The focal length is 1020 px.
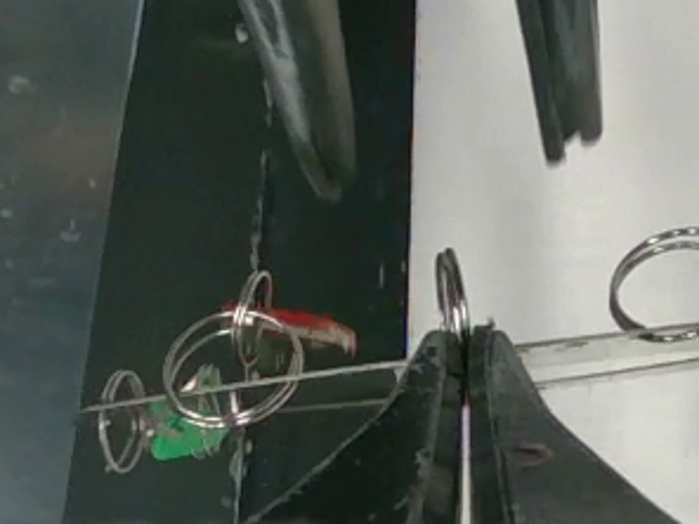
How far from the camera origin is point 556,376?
382 millimetres

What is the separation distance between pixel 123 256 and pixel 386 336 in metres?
0.114

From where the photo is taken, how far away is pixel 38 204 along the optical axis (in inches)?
17.71

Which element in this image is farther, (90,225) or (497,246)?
(90,225)

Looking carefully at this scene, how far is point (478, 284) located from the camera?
1.317 ft

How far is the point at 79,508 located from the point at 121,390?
4.6 cm

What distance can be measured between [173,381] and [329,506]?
332 millimetres

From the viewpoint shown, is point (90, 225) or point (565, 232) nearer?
point (565, 232)

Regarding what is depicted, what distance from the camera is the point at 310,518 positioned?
0.276ft

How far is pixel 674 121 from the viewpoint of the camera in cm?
41.0

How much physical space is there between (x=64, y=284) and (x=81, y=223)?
0.089 ft

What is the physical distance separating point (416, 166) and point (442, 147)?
0.045 ft

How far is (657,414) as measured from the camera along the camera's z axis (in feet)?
1.215

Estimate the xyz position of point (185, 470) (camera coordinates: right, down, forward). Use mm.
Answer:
(-60, 79, 397)

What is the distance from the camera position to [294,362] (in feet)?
1.306

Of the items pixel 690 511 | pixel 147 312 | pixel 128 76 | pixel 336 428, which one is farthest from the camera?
pixel 128 76

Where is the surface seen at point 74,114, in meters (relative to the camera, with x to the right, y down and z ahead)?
(-0.119, -0.065, 0.463)

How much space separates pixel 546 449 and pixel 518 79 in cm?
35.1

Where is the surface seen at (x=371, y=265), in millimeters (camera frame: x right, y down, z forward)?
(10, 1, 412)

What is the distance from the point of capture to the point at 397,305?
1.327ft

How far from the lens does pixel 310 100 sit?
0.132 meters

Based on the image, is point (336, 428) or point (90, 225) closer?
point (336, 428)

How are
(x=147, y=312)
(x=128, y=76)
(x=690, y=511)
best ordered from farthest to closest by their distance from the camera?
(x=128, y=76)
(x=147, y=312)
(x=690, y=511)
